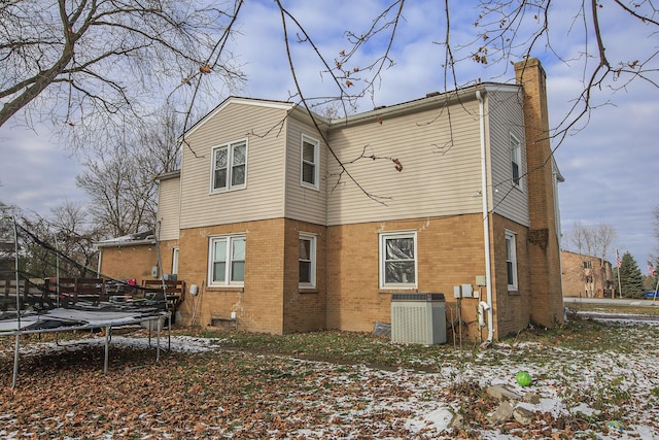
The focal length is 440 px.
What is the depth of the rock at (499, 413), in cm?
459.4
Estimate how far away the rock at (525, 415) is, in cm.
452.7
